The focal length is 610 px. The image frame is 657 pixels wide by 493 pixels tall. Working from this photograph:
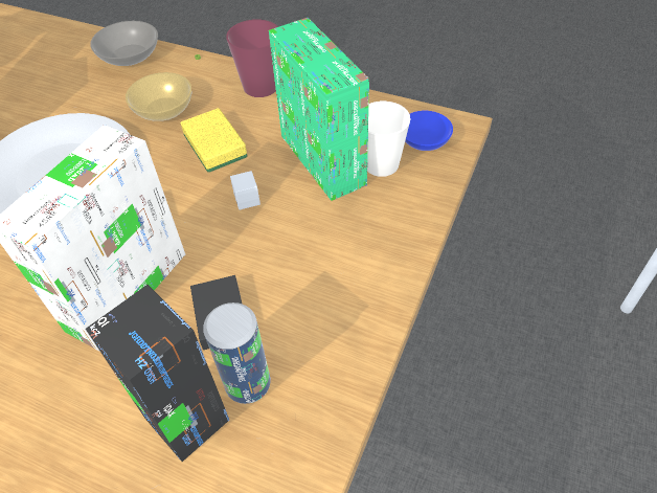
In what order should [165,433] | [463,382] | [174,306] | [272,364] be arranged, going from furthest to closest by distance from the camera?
[463,382], [174,306], [272,364], [165,433]

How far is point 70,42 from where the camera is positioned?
1.161 m

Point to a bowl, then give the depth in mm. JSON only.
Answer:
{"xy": [125, 42], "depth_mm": 1142}

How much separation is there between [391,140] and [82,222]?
421 millimetres

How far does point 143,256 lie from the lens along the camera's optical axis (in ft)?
2.453

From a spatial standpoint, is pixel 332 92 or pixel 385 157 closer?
pixel 332 92

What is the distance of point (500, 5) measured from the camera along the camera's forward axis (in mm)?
2434

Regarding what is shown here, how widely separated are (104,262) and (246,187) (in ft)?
0.783

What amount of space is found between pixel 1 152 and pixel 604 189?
5.144ft

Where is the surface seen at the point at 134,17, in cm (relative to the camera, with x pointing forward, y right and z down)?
(247.3, -78.4, -92.6)

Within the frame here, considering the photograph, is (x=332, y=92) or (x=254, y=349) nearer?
(x=254, y=349)

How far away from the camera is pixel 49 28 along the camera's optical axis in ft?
3.915

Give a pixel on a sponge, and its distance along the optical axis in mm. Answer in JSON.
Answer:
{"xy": [213, 139], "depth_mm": 934}

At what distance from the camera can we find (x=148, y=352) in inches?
20.35

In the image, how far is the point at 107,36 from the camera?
1.128m

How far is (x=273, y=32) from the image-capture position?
0.820m

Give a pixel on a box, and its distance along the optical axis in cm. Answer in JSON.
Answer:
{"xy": [321, 106], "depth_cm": 76.5}

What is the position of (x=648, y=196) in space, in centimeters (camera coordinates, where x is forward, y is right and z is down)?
(177.6, 93.0, -14.6)

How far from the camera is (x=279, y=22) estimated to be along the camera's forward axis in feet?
7.916

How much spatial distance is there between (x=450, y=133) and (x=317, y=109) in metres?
0.244
